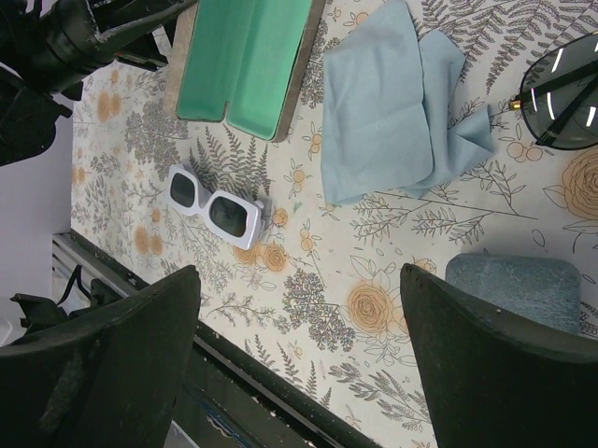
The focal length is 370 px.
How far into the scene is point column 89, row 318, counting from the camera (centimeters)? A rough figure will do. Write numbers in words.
Nine centimetres.

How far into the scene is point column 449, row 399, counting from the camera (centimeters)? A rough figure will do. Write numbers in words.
Ten centimetres.

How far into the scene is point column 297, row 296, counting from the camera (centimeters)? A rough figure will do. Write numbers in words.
Thirty-four centimetres.

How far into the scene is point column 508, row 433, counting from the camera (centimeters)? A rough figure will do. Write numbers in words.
Seven centimetres.

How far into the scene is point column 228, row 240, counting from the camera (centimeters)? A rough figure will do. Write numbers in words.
Thirty-six centimetres.

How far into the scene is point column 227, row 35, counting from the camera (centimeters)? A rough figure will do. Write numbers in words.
Thirty-one centimetres.

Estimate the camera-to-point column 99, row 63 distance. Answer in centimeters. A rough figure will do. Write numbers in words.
Thirty-two centimetres.

